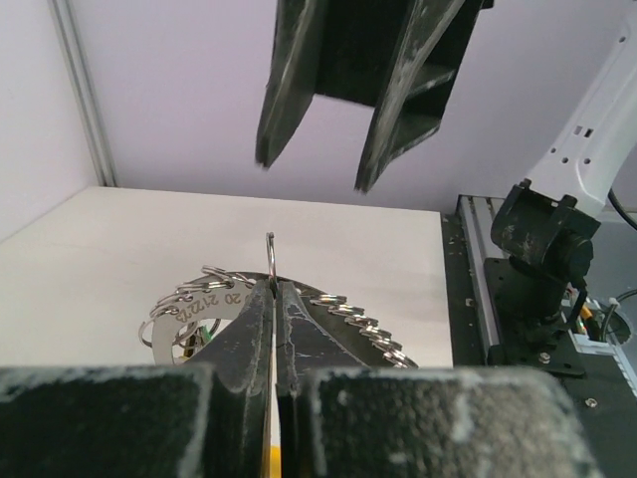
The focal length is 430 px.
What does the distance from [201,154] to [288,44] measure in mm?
742

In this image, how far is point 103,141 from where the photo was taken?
86.2 centimetres

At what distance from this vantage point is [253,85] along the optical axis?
0.761 meters

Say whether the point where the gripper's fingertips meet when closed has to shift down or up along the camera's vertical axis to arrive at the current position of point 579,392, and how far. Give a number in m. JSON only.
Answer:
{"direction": "down", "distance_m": 0.125}

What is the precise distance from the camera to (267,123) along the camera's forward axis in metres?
0.140

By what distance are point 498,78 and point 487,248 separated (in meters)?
0.270

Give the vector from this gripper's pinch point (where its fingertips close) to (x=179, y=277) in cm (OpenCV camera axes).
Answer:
(-17.9, 3.5, 43.7)

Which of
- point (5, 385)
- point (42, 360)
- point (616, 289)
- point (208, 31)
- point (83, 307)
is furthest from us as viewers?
point (208, 31)

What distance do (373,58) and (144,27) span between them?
710mm

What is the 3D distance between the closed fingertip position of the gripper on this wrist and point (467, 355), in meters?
0.384

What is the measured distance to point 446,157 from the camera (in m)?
0.764

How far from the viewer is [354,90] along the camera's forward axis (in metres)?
0.200

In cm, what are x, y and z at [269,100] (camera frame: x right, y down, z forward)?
(-1.7, -4.6, 14.1)

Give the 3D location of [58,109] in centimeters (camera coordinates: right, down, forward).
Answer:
(-48.8, -24.4, 76.2)

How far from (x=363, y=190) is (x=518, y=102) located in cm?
66.3

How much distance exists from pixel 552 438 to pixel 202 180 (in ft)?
2.918

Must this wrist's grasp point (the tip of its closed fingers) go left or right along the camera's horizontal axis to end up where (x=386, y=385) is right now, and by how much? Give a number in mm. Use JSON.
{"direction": "right", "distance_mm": 21}

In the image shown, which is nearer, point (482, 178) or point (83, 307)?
point (83, 307)

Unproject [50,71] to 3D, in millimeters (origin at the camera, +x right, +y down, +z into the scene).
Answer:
(-485, -304, 733)

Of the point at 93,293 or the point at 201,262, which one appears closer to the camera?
the point at 93,293

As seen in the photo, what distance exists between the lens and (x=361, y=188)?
0.469 feet

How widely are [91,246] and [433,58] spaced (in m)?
0.635

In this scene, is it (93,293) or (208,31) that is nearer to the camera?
(93,293)

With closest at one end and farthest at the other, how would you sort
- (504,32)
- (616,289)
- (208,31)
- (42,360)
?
(42,360), (616,289), (504,32), (208,31)

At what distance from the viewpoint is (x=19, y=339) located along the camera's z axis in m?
0.476

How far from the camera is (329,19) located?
0.611 feet

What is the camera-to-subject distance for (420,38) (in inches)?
5.64
